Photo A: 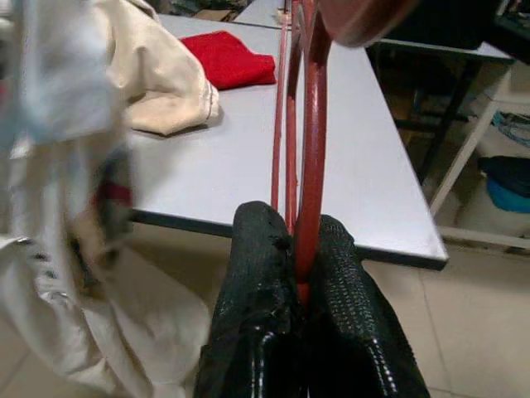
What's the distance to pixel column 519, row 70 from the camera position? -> Approximately 86 cm.
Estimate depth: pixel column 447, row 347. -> Approximately 98 cm.
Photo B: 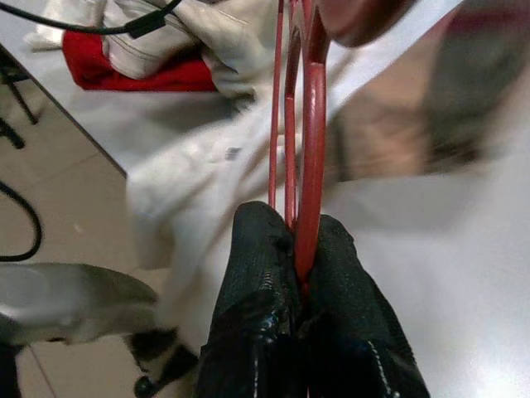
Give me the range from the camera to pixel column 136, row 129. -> Approximately 37 cm.
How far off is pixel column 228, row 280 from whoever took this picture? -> Approximately 7 cm.
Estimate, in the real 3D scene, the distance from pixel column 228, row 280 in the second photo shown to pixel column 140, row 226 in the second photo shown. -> Approximately 25 cm.
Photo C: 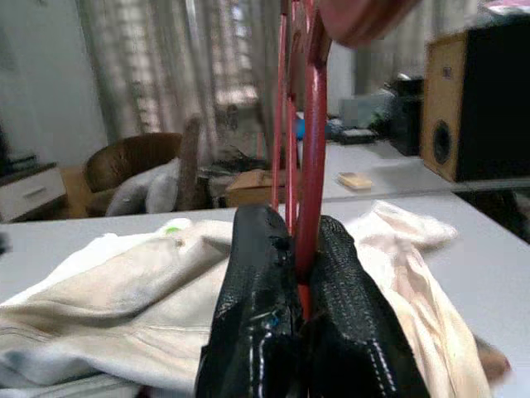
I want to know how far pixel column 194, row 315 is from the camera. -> Approximately 31 cm.
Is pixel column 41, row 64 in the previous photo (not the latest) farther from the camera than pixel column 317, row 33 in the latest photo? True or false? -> True.
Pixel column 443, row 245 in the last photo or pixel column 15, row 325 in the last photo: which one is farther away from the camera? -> Pixel column 443, row 245 in the last photo.
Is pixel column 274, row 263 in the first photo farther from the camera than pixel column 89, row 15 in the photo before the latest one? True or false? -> False.
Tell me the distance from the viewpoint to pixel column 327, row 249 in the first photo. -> Approximately 7 cm.
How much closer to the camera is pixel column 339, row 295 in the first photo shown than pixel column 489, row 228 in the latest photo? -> 55 cm.
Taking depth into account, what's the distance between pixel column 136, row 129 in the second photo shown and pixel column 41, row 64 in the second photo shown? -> Approximately 20 cm.
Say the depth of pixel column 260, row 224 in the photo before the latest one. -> Approximately 8 cm.
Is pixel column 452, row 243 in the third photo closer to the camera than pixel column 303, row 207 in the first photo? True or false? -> False.
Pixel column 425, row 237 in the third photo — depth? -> Approximately 57 cm.
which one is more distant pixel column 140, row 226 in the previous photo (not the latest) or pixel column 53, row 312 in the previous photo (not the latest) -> Pixel column 53, row 312 in the previous photo (not the latest).
